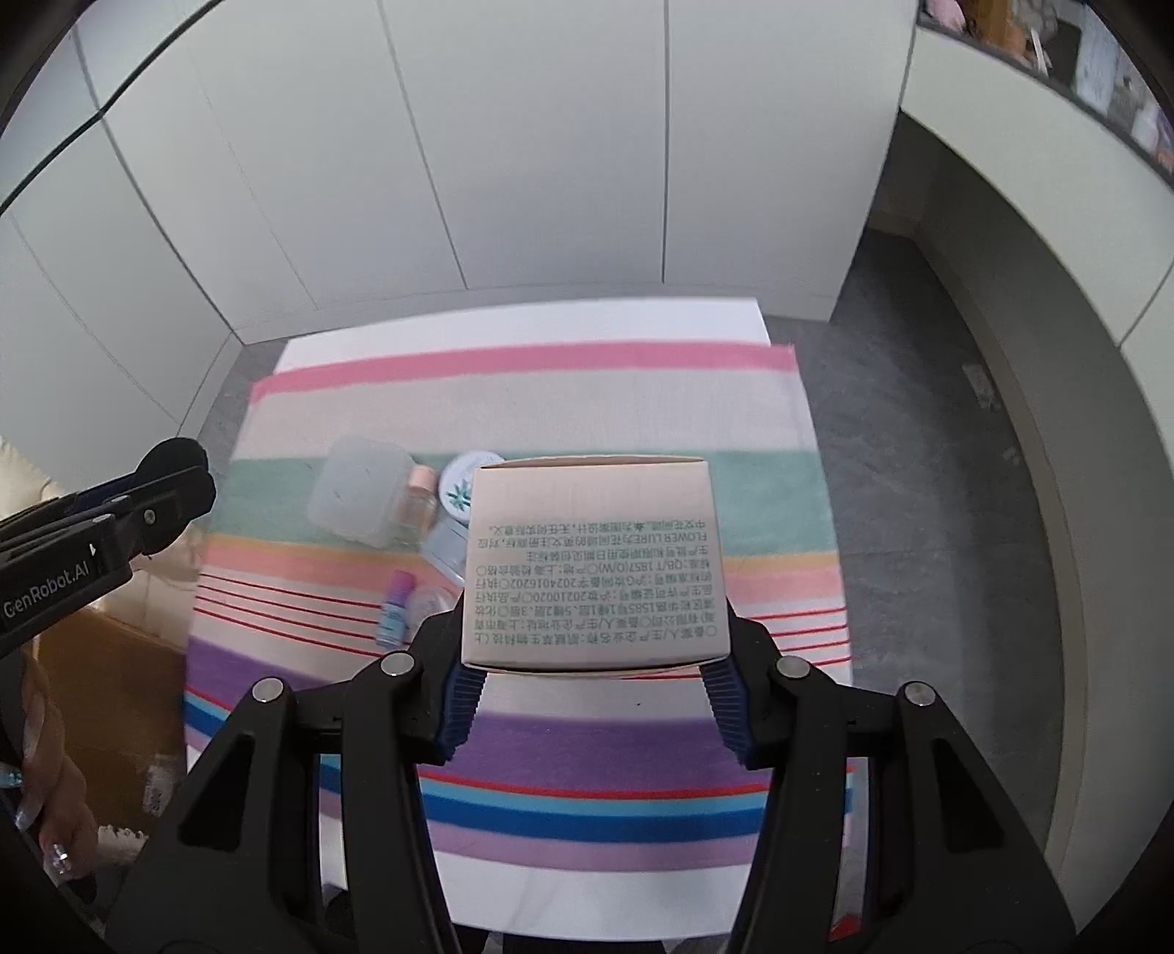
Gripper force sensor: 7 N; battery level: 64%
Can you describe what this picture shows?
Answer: A black gripper holds a pale printed box above a table with a striped cloth, where several small containers and bottles lie, in a room with white panels and a grey floor.
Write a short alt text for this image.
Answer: Gripper lifting a small printed box over a colourful striped cloth.
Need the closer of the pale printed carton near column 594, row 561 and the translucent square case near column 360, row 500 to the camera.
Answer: the pale printed carton
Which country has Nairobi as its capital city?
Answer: Kenya
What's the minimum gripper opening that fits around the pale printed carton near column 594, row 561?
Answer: 5.0 centimetres
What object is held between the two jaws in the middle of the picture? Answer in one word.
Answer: Box
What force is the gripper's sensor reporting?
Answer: The gripper's force sensor is reporting 7 N.
